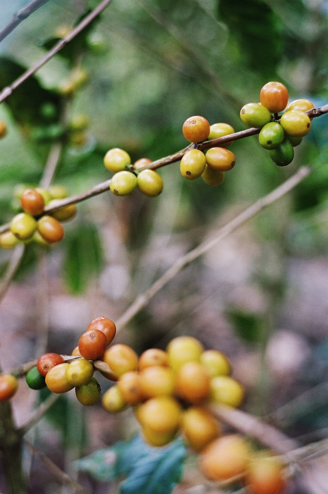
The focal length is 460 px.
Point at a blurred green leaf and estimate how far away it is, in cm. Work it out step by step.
Pixel: (82, 257)
Edge pixels: (76, 292), (87, 223)
Size in pixels = √((87 − 76)² + (292 − 223)²) = 70 px
Actual size ≈ 7.7 cm
Depth = focal length × actual size / size in pixels = 460 × 7.7 / 70 = 50.6 cm
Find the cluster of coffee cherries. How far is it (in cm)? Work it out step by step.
Pixel: (277, 124)
Edge pixels: (268, 82), (290, 161)
Size in pixels = √((290 − 268)² + (161 − 82)²) = 82 px
Actual size ≈ 3.3 cm
Depth = focal length × actual size / size in pixels = 460 × 3.3 / 82 = 18.5 cm
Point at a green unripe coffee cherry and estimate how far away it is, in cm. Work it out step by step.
Pixel: (192, 164)
Edge pixels: (187, 178), (198, 149)
Size in pixels = √((198 − 187)² + (178 − 149)²) = 31 px
Actual size ≈ 1.3 cm
Depth = focal length × actual size / size in pixels = 460 × 1.3 / 31 = 19.3 cm
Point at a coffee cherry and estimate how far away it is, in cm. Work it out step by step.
Pixel: (225, 458)
Edge pixels: (202, 471), (247, 444)
Size in pixels = √((247 − 202)² + (471 − 444)²) = 52 px
Actual size ≈ 1.7 cm
Depth = focal length × actual size / size in pixels = 460 × 1.7 / 52 = 15.0 cm
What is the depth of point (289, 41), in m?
0.489
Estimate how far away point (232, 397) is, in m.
0.160
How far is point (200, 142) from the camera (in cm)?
19.4
